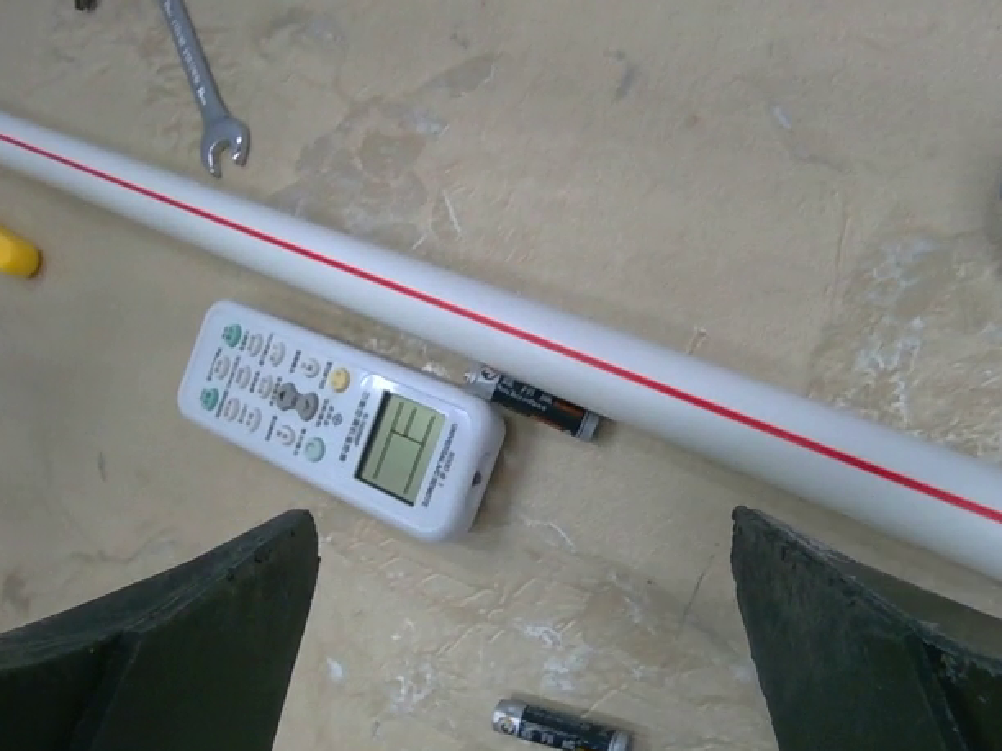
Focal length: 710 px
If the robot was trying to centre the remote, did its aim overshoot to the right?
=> Yes
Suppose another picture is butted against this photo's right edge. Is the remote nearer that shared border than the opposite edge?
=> No
